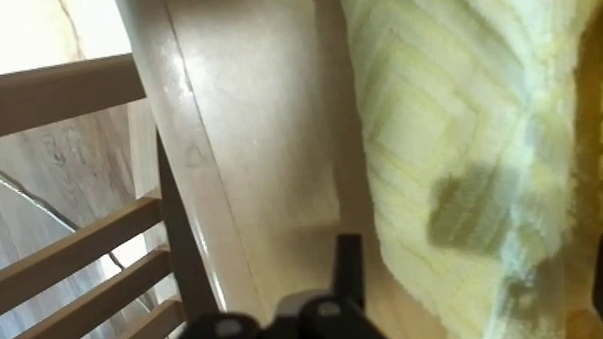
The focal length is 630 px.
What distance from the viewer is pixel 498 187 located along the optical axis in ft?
0.586

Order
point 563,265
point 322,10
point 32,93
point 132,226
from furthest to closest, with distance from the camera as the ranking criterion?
point 132,226 → point 32,93 → point 322,10 → point 563,265

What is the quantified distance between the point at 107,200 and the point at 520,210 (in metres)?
1.124

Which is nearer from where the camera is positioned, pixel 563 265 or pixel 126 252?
pixel 563 265

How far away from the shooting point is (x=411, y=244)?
0.201 m

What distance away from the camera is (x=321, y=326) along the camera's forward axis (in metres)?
0.116

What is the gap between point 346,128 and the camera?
0.233 meters

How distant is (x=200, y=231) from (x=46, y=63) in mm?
1006

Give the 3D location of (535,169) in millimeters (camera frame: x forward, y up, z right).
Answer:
(152, 0, 58)

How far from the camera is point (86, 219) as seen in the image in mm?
1227

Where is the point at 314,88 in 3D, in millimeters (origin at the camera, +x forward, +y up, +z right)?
(233, 29, 5)

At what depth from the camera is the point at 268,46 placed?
234 mm

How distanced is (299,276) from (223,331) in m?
0.142

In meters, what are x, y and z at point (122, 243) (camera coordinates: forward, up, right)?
(0.477, -0.055, -0.130)

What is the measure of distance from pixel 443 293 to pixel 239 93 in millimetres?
106

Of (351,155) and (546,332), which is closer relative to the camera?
(546,332)

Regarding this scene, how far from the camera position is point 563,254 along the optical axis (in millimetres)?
160

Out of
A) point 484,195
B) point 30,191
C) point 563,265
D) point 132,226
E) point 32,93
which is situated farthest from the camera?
point 30,191

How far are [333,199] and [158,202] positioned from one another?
30.1 centimetres

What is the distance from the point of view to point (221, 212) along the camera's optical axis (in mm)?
258

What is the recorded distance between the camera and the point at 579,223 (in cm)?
16.6

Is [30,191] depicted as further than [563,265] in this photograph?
Yes

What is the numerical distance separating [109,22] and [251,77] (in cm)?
93.8
